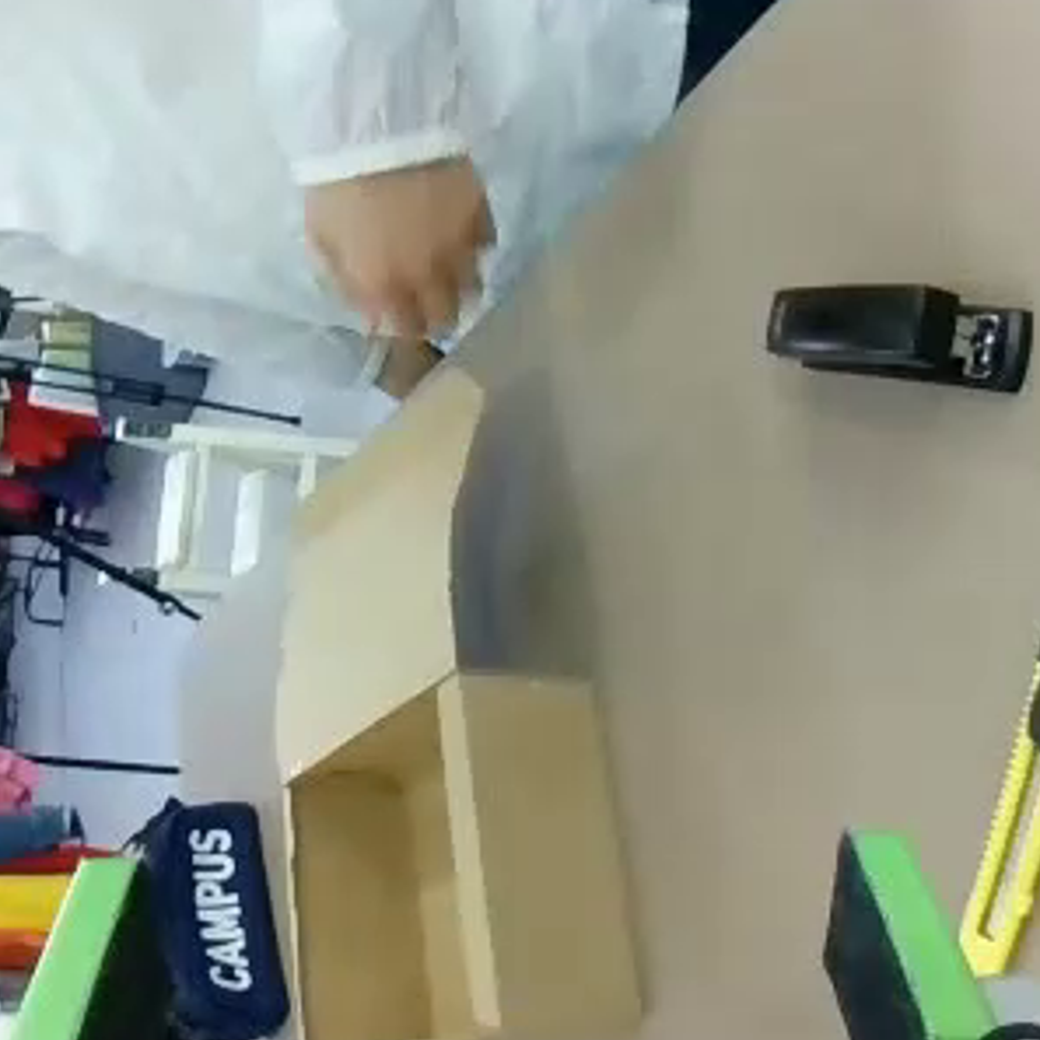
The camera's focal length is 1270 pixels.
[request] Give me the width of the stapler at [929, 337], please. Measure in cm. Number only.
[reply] 3.5
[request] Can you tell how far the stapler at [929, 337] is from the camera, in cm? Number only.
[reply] 45.5
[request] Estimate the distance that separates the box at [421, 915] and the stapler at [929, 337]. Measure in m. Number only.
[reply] 0.522
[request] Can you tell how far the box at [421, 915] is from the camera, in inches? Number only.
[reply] 31.5
